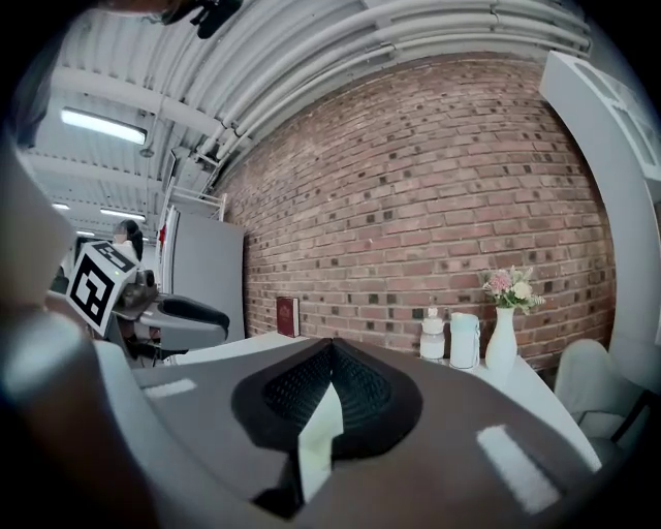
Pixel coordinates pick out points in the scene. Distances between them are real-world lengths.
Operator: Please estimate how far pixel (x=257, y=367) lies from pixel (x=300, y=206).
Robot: roughly 927mm
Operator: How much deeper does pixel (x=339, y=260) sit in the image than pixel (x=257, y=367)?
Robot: roughly 664mm
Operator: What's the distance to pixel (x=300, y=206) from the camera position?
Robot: roughly 892mm
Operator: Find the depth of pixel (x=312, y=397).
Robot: roughly 80mm
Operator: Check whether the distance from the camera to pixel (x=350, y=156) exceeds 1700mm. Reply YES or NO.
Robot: NO
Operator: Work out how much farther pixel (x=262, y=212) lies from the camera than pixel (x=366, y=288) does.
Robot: roughly 457mm
